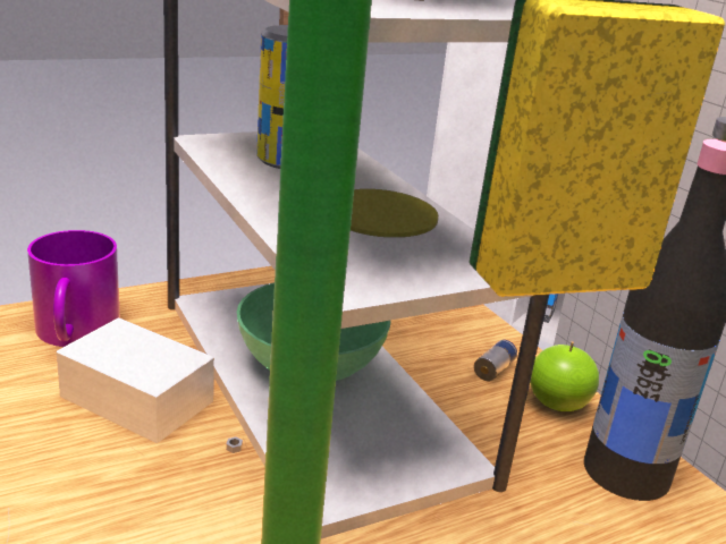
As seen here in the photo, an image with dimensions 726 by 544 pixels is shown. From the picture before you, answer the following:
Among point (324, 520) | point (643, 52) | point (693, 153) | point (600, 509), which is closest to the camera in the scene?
point (643, 52)

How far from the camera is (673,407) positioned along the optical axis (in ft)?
2.119

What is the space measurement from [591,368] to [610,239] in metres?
0.487

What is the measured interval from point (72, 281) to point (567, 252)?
1.953 ft

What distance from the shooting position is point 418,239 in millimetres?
643

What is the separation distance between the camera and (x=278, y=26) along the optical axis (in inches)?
29.31

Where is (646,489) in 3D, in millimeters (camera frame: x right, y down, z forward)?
(238, 182, 683)

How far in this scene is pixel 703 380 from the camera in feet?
2.120

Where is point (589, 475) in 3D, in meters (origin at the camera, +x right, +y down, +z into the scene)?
(0.198, 0.178, 0.711)

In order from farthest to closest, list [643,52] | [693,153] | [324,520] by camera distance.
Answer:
1. [693,153]
2. [324,520]
3. [643,52]

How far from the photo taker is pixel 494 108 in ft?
6.760

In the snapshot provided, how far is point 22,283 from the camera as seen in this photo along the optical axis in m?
2.387

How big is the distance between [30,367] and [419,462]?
384 mm

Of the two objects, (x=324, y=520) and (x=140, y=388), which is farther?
(x=140, y=388)

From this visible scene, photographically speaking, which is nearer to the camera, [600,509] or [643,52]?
[643,52]

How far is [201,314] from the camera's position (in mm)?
872

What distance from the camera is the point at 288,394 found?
0.323 m

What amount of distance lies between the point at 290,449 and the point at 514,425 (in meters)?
0.355

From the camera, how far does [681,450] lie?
678 millimetres

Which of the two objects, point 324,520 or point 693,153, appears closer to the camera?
point 324,520

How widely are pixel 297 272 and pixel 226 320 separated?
0.583 meters

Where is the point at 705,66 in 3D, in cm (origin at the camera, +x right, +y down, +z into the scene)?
(12.1, -7.3, 28.9)
